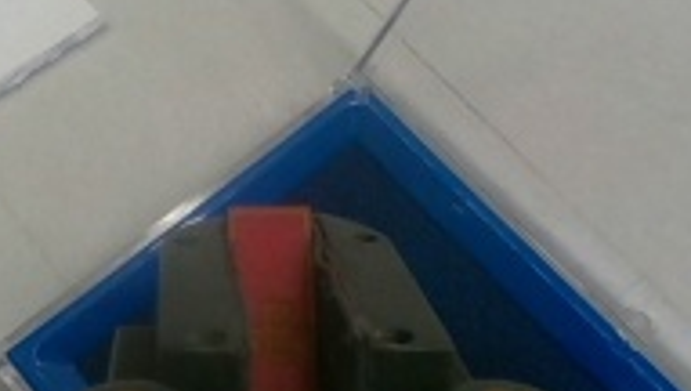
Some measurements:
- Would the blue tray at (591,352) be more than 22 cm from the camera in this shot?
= nope
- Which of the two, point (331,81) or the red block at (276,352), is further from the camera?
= point (331,81)
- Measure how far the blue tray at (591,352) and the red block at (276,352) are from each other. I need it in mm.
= 66
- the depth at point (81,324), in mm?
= 122
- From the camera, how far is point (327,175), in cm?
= 14.6
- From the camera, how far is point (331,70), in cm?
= 17.4
